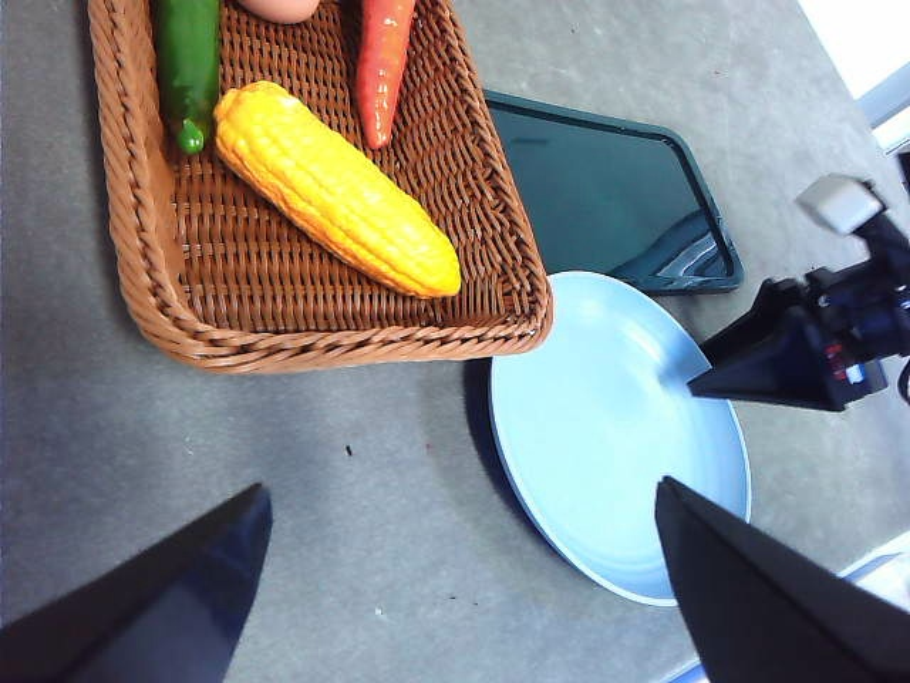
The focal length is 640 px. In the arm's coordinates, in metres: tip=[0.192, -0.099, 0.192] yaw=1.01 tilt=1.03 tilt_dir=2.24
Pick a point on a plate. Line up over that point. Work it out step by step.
Plate: pixel (595, 411)
Spot straight below the gripper: (246, 638)
Error right in the image ≈ 0.188 m
Error up in the image ≈ 0.143 m
Image right, in the arm's axes = (cos(yaw), sin(yaw)) = (cos(1.01), sin(1.01)) = (0.532, 0.847)
Image up, in the arm's axes = (-sin(yaw), cos(yaw)) = (-0.847, 0.532)
Move = error right × image right + error up × image up = 0.188 × (0.532, 0.847) + 0.143 × (-0.847, 0.532) = (-0.021, 0.235) m
New position = tip + move = (0.192, -0.099) + (-0.021, 0.235) = (0.171, 0.136) m
Length of the move = √((-0.021)² + 0.235²) = 0.236 m
Lined up already (within 0.02 m)? 0.236 ≥ 0.02, so no
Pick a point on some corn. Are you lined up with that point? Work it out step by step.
Corn: pixel (273, 141)
Spot straight below the gripper: (246, 638)
Error right in the image ≈ -0.041 m (measured parallel to the ground, though from here the point appears right of the landing spot)
Error up in the image ≈ 0.193 m
Image right, in the arm's axes = (cos(yaw), sin(yaw)) = (cos(1.01), sin(1.01)) = (0.532, 0.847)
Image up, in the arm's axes = (-sin(yaw), cos(yaw)) = (-0.847, 0.532)
Move = error right × image right + error up × image up = -0.041 × (0.532, 0.847) + 0.193 × (-0.847, 0.532) = (-0.185, 0.068) m
New position = tip + move = (0.192, -0.099) + (-0.185, 0.068) = (0.007, -0.031) m
Length of the move = √((-0.185)² + 0.068²) = 0.197 m
Lined up (within 0.02 m)? 0.197 ≥ 0.02, so no
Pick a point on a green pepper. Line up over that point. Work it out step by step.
Green pepper: pixel (188, 24)
Spot straight below the gripper: (246, 638)
Error right in the image ≈ -0.090 m
Error up in the image ≈ 0.261 m
Image right, in the arm's axes = (cos(yaw), sin(yaw)) = (cos(1.01), sin(1.01)) = (0.532, 0.847)
Image up, in the arm's axes = (-sin(yaw), cos(yaw)) = (-0.847, 0.532)
Move = error right × image right + error up × image up = -0.090 × (0.532, 0.847) + 0.261 × (-0.847, 0.532) = (-0.269, 0.063) m
New position = tip + move = (0.192, -0.099) + (-0.269, 0.063) = (-0.077, -0.036) m
Length of the move = √((-0.269)² + 0.063²) = 0.276 m
Lined up already (within 0.02 m)? 0.276 ≥ 0.02, so no
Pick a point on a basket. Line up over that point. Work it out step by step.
Basket: pixel (225, 285)
Spot straight below the gripper: (246, 638)
Error right in the image ≈ -0.042 m
Error up in the image ≈ 0.145 m
Image right, in the arm's axes = (cos(yaw), sin(yaw)) = (cos(1.01), sin(1.01)) = (0.532, 0.847)
Image up, in the arm's axes = (-sin(yaw), cos(yaw)) = (-0.847, 0.532)
Move = error right × image right + error up × image up = -0.042 × (0.532, 0.847) + 0.145 × (-0.847, 0.532) = (-0.145, 0.042) m
New position = tip + move = (0.192, -0.099) + (-0.145, 0.042) = (0.047, -0.057) m
Length of the move = √((-0.145)² + 0.042²) = 0.151 m
Lined up already (within 0.02 m)? 0.151 ≥ 0.02, so no
